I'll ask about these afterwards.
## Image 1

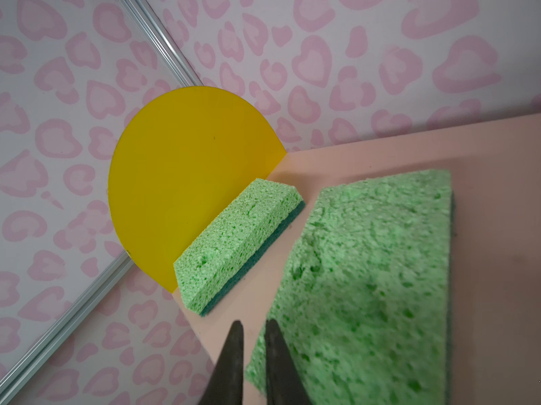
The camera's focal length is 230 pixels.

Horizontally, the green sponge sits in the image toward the right.
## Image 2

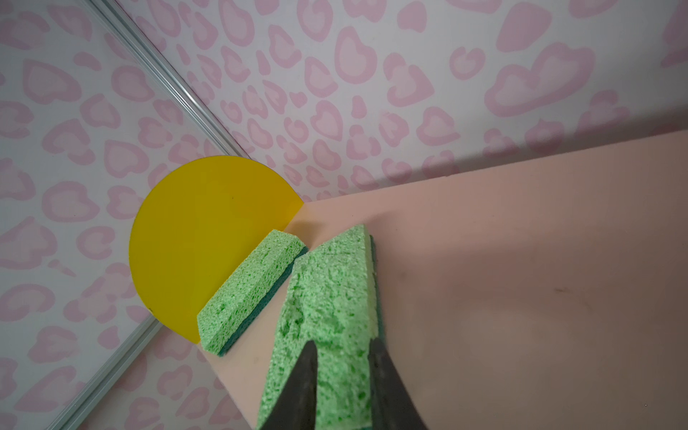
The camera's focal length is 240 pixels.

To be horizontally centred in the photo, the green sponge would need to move right.
